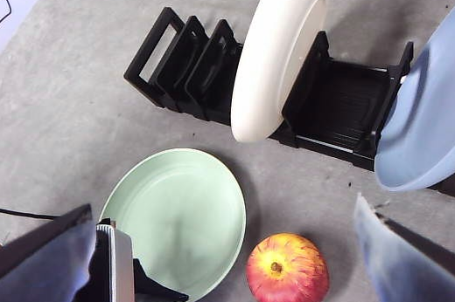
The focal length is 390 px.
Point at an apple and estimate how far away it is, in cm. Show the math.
Pixel: (287, 274)
Edges: (247, 274), (328, 274)
Size in pixels = 328 - 247 = 81 px
Real size: about 7.3 cm
Distance from the camera = focal length * real size / size in pixels = 390 * 7.3 / 81 = 35.1 cm
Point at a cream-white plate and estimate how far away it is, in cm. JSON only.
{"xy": [278, 40], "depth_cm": 31.0}
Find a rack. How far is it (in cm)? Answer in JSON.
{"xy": [344, 110], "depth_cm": 44.7}
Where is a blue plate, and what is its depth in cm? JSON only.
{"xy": [449, 88], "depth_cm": 35.7}
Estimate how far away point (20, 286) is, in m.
0.086
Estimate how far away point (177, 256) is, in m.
0.456
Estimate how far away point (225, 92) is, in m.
0.522
